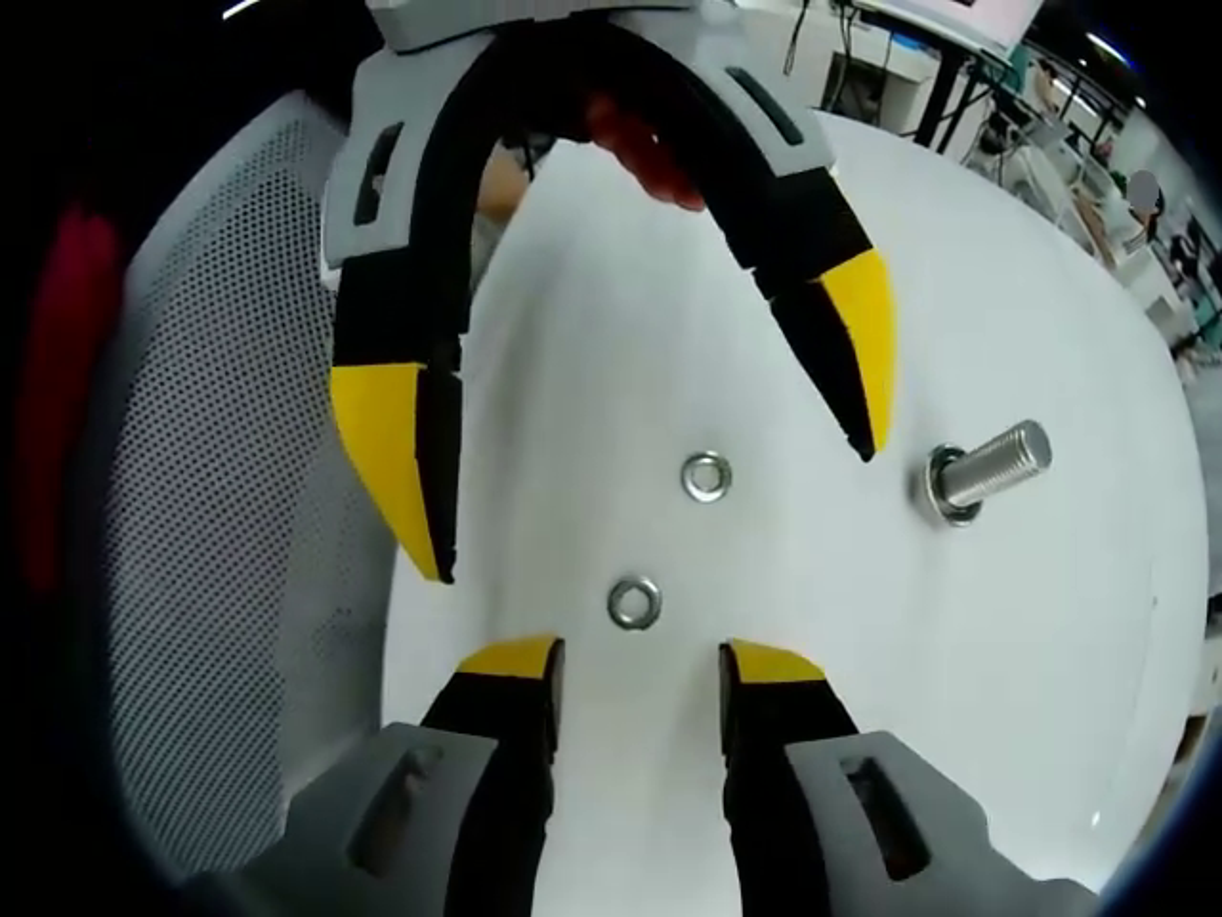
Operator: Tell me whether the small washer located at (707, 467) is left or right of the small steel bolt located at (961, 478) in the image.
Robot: left
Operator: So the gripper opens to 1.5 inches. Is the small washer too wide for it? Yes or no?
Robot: no
